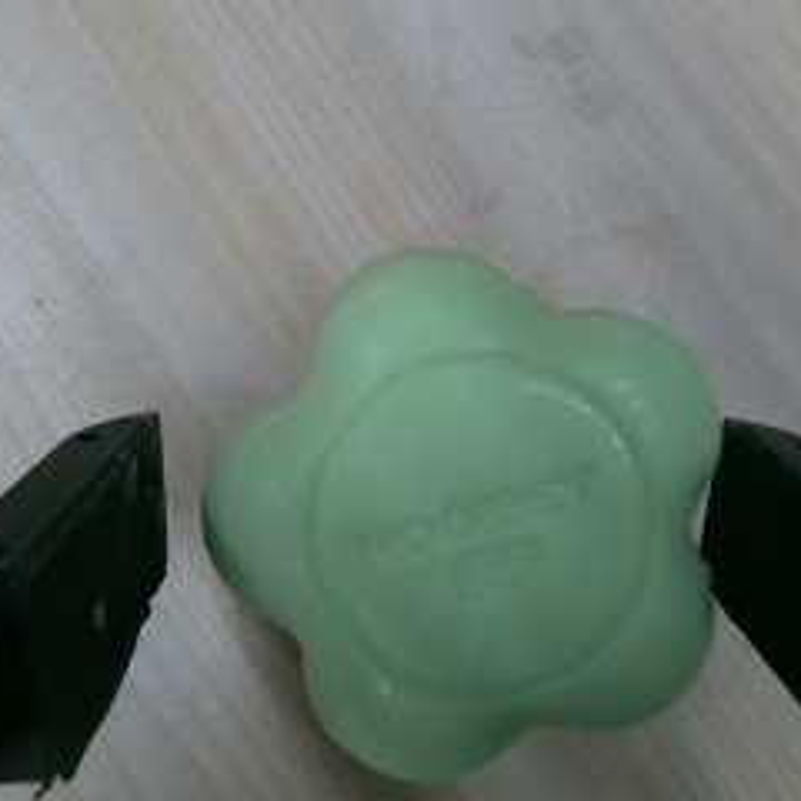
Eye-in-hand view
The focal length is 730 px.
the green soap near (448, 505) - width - 0.058 m
